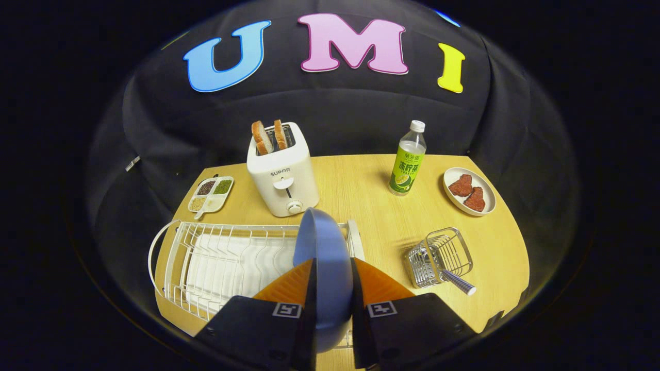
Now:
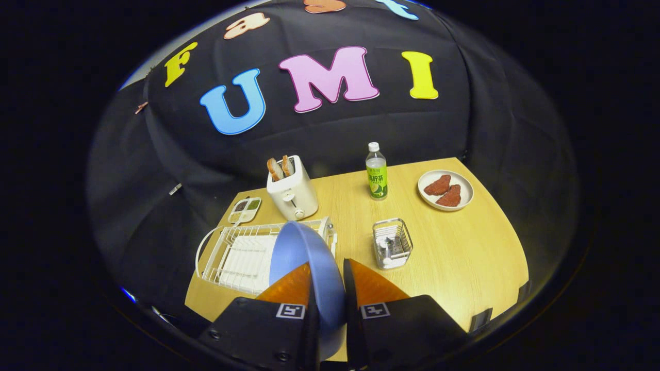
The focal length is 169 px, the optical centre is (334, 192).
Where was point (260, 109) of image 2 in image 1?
[255, 62]
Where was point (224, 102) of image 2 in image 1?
[211, 55]
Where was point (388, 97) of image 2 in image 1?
[414, 78]
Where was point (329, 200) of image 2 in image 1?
[333, 187]
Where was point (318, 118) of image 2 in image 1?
[328, 83]
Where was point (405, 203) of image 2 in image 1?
[430, 202]
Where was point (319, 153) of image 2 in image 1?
[322, 125]
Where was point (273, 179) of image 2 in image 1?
[258, 151]
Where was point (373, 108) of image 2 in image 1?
[396, 86]
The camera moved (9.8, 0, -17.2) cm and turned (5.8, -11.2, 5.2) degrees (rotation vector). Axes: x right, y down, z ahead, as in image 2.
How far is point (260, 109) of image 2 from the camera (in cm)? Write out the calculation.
Match in image 1: (255, 62)
Lens distortion: too large to triangulate
Depth by eye ≈ 54.4 cm
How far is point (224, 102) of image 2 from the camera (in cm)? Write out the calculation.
Match in image 1: (211, 55)
Lens distortion: too large to triangulate
Depth by eye ≈ 49.1 cm
